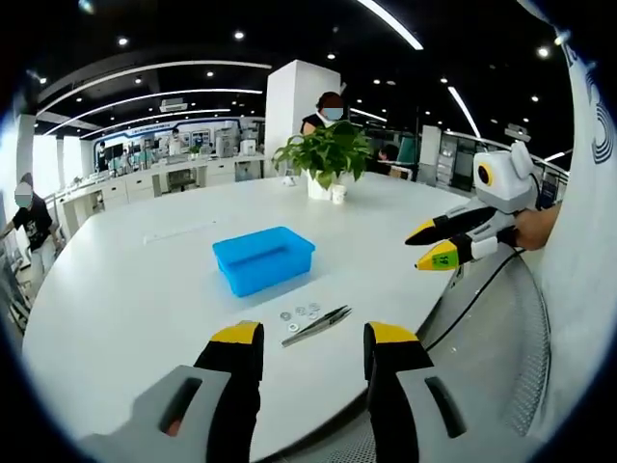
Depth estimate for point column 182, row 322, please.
I'd say 241mm.
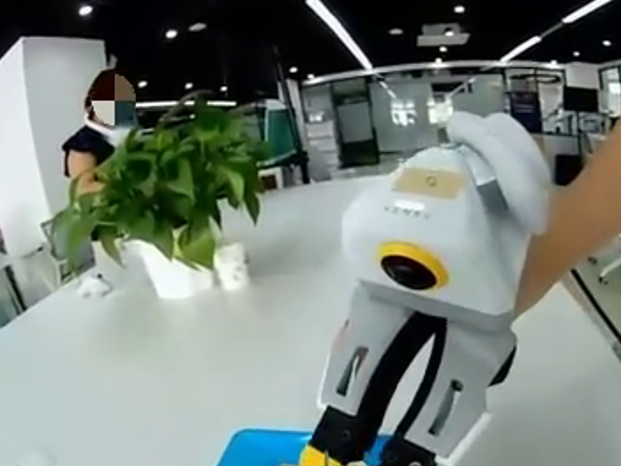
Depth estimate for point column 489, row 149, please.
I'd say 125mm.
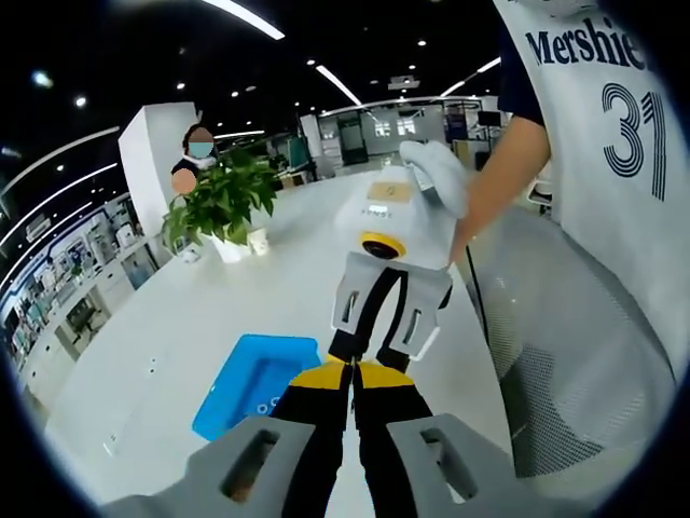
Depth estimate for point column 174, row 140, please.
I'd say 2186mm.
